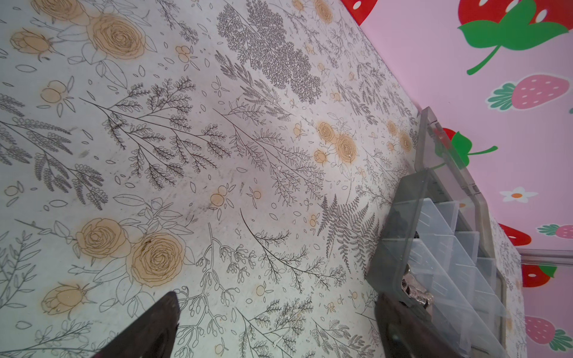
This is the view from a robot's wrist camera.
1. Let me know the depth of the spot at pixel <55, 237>.
A: 51 mm
B: 137 mm
C: 83 mm
D: 31 mm
B
2. For the spot at pixel <256, 215> and the spot at pixel <470, 152>, which is farther from the camera?
A: the spot at pixel <470, 152>
B: the spot at pixel <256, 215>
A
3. How much distance separates the camera from the spot at pixel <437, 228>?
A: 150 mm
B: 37 mm
C: 74 mm
D: 301 mm
D
4. is the spot at pixel <426, 45> further away than 800 mm from cam
A: No
B: Yes
A
5. Next: the spot at pixel <361, 247> or the spot at pixel <51, 23>, which is closer to the camera?
A: the spot at pixel <51, 23>
B: the spot at pixel <361, 247>
A
6. How far is the spot at pixel <256, 215> located from the spot at pixel <55, 237>?
A: 150 mm
B: 102 mm
C: 69 mm
A
